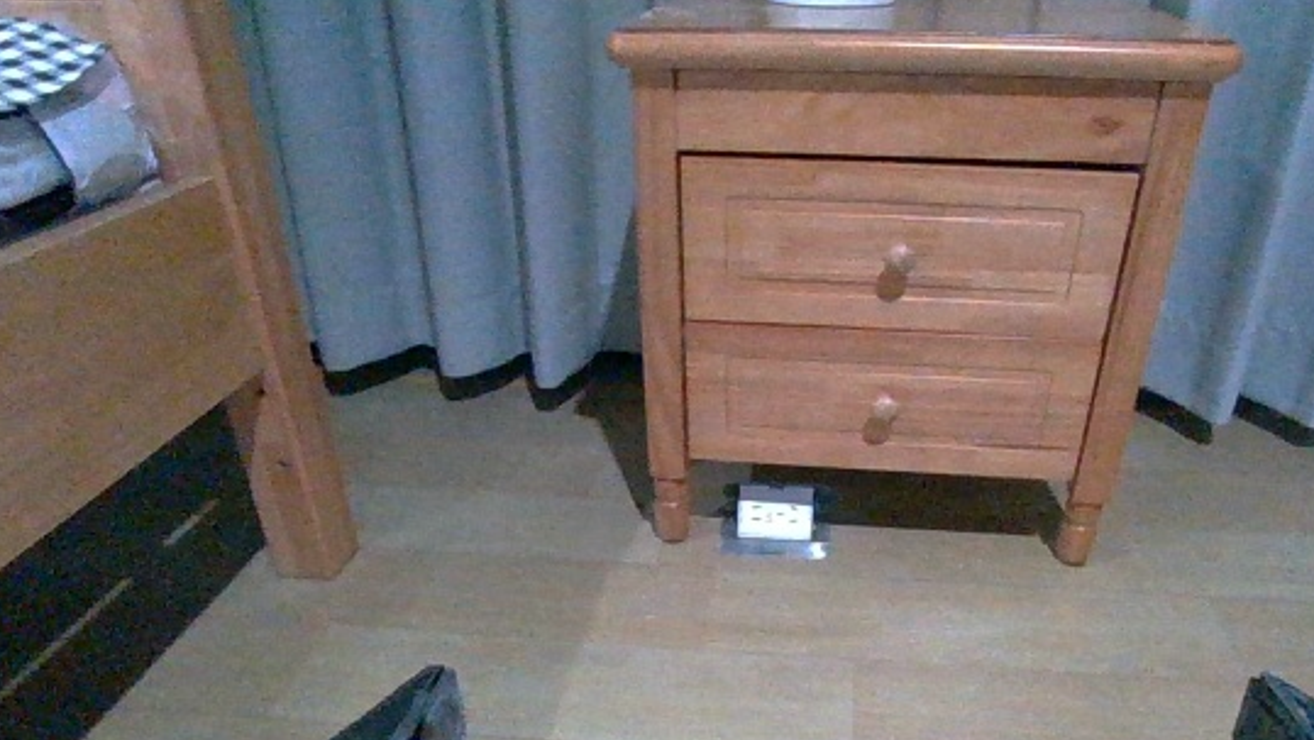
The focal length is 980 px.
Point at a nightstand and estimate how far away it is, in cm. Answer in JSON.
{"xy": [909, 208], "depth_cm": 80.5}
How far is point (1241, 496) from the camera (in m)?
1.13
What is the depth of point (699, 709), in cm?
82.5
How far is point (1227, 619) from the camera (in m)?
0.94
